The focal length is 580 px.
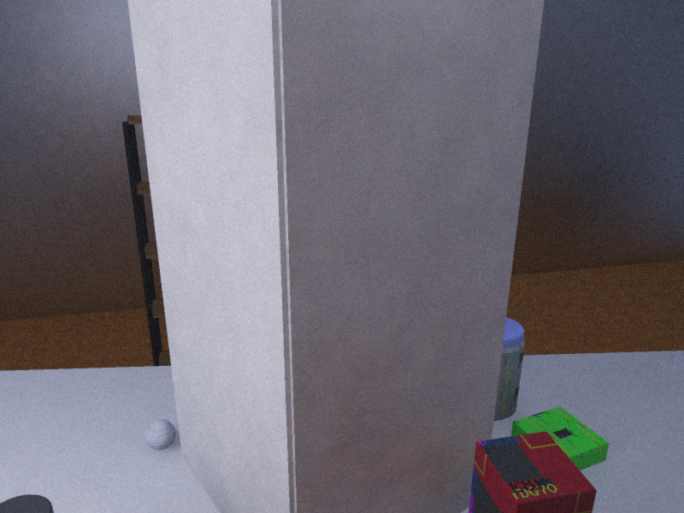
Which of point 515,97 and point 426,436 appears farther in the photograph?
point 426,436

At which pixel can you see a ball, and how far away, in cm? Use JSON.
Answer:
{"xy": [160, 434], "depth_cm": 75.9}

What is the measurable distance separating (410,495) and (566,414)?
31.4 centimetres

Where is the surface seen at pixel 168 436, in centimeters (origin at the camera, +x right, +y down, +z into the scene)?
(-22.8, 23.7, 76.5)

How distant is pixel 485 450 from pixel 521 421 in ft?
1.112

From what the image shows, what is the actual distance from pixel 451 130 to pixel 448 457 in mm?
355

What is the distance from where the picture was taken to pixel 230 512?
2.120 feet

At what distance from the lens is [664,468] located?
74.9 cm

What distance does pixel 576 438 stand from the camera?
29.91 inches

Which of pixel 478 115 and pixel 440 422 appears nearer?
pixel 478 115

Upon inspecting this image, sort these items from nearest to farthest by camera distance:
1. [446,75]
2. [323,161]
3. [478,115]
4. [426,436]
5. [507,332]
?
[323,161]
[446,75]
[478,115]
[426,436]
[507,332]

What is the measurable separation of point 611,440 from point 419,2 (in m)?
0.659

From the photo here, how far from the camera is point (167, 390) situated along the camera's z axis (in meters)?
0.908

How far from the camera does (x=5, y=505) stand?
520mm

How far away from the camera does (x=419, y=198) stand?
1.587 feet

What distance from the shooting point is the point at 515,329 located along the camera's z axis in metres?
0.813

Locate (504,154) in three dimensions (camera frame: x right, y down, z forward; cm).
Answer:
(14.9, -9.4, 53.2)

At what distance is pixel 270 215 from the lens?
42.0 centimetres
